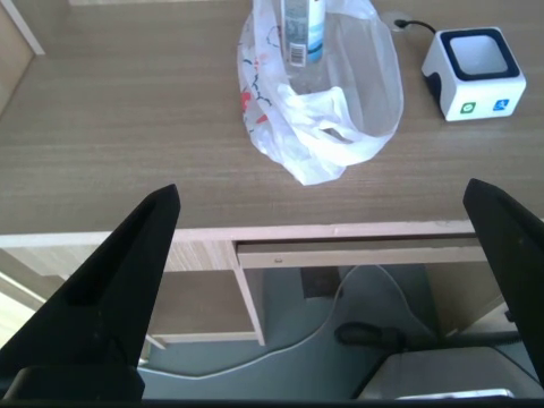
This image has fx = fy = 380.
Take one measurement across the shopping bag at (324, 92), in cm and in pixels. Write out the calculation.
Physical span ~ 20.7 cm
Opposite edges: (240, 92), (401, 92)
Span in the image = 401 - 240 = 161 px
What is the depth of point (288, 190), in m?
0.433
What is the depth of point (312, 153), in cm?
39.1
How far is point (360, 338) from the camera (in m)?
1.007
